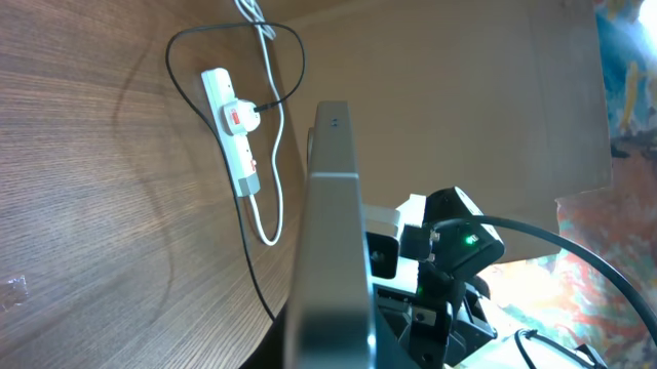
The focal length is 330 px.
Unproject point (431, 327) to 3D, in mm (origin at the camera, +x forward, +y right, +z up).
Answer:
(228, 70, -98)

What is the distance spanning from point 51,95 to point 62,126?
0.082ft

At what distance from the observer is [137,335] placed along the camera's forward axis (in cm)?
30.0

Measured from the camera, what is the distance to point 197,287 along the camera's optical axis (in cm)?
39.8

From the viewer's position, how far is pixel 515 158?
85.3 centimetres

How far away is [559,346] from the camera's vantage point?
351mm

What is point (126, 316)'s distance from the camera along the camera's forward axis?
0.29m

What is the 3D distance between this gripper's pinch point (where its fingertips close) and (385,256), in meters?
0.12

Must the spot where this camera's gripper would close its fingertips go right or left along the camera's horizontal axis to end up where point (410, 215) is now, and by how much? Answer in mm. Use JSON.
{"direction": "right", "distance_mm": 50}

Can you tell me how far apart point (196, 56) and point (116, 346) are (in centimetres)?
39.6

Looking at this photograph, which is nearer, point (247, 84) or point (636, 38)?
point (247, 84)

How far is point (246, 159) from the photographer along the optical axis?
0.54 m

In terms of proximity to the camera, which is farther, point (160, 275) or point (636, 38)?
point (636, 38)

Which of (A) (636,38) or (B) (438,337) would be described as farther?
(A) (636,38)

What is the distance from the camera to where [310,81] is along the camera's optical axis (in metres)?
0.90

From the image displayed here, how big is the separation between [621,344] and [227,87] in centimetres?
315.6

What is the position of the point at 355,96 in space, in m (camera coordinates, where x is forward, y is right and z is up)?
(0.887, 0.069, 0.236)

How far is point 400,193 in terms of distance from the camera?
3.001ft

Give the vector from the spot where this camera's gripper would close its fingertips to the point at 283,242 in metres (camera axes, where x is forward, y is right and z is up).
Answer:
(0.602, -0.095, -0.086)

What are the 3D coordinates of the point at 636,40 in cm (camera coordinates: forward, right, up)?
(200.5, 186.6, 88.2)

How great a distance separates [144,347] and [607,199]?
2.70 metres

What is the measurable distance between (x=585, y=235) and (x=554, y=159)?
1827 mm

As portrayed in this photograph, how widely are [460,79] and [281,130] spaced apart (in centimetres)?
46.7

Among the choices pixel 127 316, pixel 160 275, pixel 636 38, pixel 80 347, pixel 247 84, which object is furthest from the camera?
pixel 636 38

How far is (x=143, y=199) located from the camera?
339mm

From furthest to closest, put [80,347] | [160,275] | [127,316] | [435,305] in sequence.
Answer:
[160,275], [127,316], [80,347], [435,305]

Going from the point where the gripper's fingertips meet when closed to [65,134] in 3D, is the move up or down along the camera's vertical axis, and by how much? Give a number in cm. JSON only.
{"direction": "up", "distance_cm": 7.5}
